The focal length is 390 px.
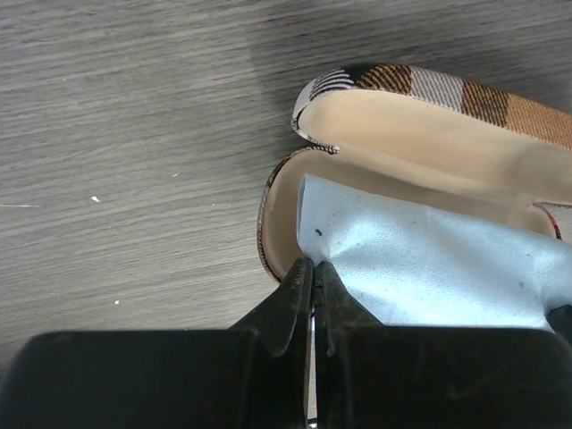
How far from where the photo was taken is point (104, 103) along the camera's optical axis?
144 millimetres

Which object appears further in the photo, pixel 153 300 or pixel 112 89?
pixel 153 300

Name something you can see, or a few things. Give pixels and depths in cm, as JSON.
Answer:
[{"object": "light blue cloth", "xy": [440, 268], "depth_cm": 15.2}]

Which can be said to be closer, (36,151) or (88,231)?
(36,151)

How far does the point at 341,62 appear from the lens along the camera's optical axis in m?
0.141

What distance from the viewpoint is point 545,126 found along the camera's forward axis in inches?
4.39

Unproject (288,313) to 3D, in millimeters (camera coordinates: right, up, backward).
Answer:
(1, -22, -87)

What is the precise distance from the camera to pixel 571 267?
15.1 centimetres

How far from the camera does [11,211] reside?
0.172m

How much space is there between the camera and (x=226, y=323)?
0.243 m

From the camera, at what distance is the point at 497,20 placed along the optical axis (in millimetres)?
134

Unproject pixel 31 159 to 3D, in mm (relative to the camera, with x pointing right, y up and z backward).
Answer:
(-98, 21, -157)

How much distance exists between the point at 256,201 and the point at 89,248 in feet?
0.274

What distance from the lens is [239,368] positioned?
0.034m

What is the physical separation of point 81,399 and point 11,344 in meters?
0.256

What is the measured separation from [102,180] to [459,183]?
15.6 cm

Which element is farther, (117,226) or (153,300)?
(153,300)

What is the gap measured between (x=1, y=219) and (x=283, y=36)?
0.468 feet
